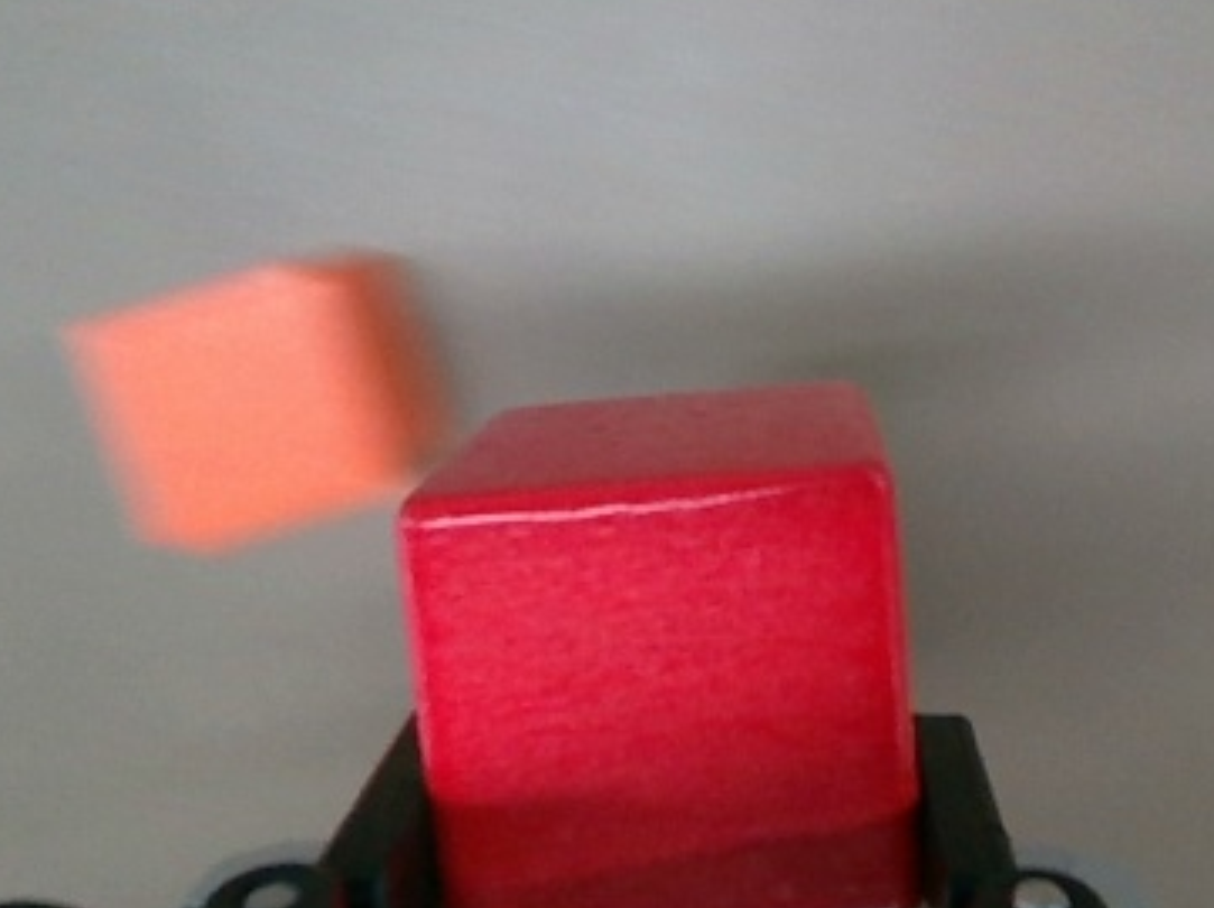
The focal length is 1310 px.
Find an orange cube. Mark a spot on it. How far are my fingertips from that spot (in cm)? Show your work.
Where the fingertips would meet: at (688, 779), depth ≈ 16.4 cm
Orange cube: at (247, 398), depth ≈ 27.0 cm
Forward = object depth - fingertip depth = 27.0 - 16.4 = 10.6 cm
Right of the fingertips ≈ -9.9 cm
Down from the fingertips ≈ -3.9 cm
Total distance = √(forward² + right² + down²) = √(10.6² + (-9.9)² + (-3.9)²) = 15.0 cm
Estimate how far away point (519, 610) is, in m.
0.13
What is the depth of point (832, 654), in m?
0.13
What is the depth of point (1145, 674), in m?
0.33
